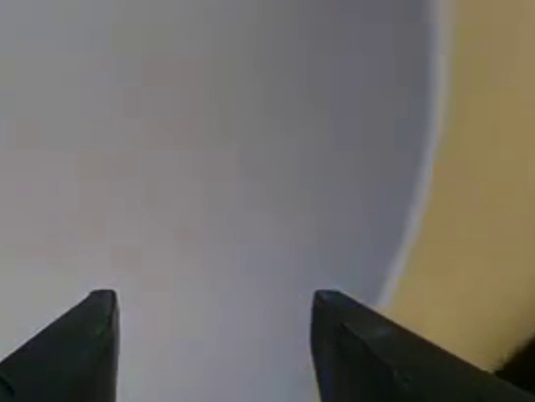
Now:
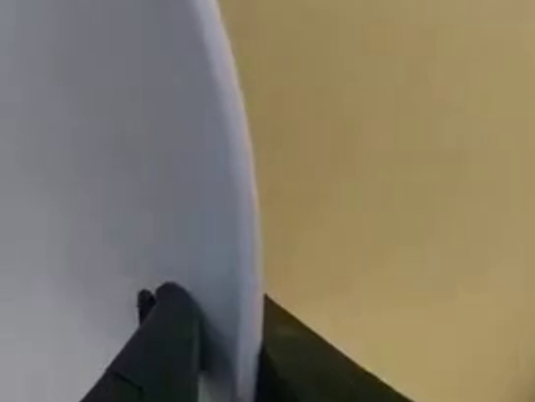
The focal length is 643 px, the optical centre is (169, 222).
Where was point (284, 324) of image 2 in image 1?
on the gripper
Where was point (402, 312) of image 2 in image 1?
[462, 160]
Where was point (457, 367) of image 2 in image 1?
[500, 229]
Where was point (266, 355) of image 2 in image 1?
on the gripper
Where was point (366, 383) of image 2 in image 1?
on the gripper
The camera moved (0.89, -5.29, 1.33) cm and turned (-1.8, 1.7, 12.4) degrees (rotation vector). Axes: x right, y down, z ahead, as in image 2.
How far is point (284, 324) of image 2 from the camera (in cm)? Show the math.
In image 1: it moves with the camera, so can't triangulate
Depth ≈ 9.1 cm
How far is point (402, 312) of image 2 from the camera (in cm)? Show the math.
In image 1: (462, 160)
Lens distortion: small
With the camera's turn undone = (462, 160) rotated by (1.8, -1.7, -12.4) degrees = (419, 82)
Parallax in y = 82 - 312 = -230 px
Pixels from centre = 82 - 222 = -140 px
Depth = (focal length * move down - pixels from centre * move ahead) / parallax = (643 * (-5.29) - (-140) * 1.33) / (-230) = (-3401.47 - (-186.2)) / (-230) = -3215.27 / (-230) = 14.0 cm
